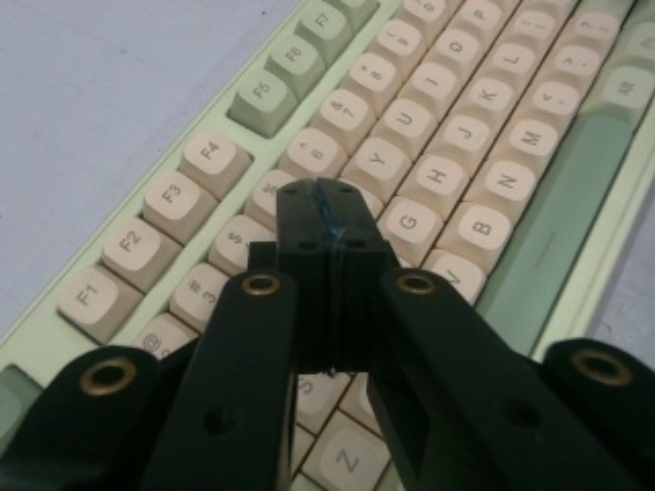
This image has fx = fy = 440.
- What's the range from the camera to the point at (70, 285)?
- 12.0 centimeters.
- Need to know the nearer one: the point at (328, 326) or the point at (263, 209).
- The point at (328, 326).
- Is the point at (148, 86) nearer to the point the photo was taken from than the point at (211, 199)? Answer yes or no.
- No.
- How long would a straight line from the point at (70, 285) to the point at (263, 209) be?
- 5.9 centimeters.
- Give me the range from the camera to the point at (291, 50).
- 15.5 centimeters.
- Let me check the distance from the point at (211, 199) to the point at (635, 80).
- 14.8 centimeters.
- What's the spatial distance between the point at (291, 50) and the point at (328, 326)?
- 10.8 centimeters.
